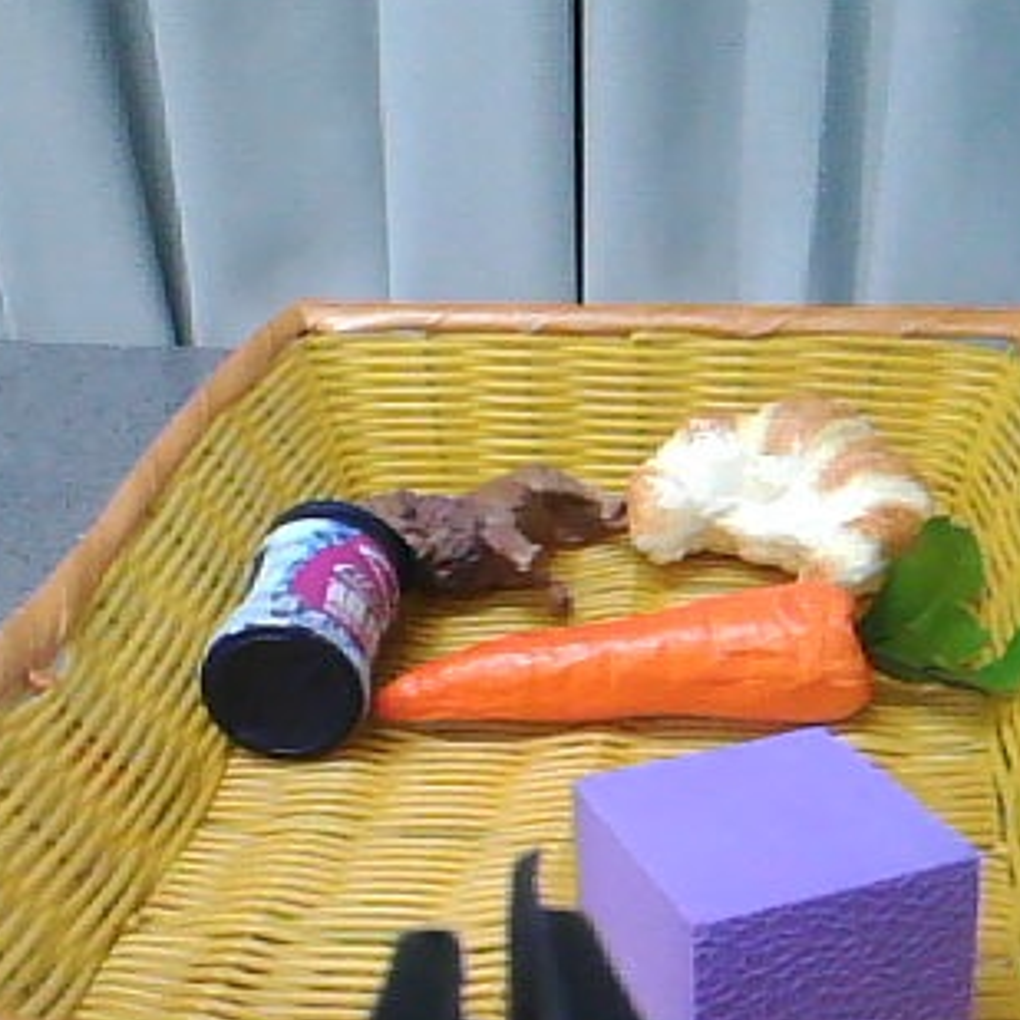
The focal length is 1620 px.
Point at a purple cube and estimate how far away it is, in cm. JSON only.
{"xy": [783, 916], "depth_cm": 29.2}
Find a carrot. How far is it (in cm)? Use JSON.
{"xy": [625, 661], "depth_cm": 45.8}
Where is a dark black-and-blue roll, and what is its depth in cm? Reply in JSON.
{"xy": [311, 632], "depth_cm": 44.0}
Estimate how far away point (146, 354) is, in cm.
76.7
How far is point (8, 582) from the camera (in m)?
0.580
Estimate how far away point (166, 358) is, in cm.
76.1
